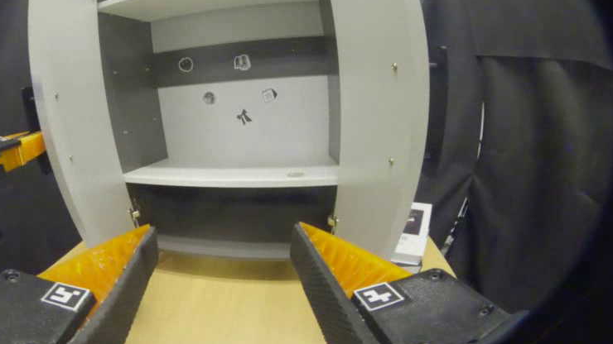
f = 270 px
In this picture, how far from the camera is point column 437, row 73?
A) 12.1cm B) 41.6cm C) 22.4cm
C

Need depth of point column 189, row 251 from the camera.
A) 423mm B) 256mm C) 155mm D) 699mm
D

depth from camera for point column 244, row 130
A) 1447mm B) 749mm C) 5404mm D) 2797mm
B

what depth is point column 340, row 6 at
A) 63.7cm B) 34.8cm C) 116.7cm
B

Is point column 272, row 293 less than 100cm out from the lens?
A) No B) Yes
B

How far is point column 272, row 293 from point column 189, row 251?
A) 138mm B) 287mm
B

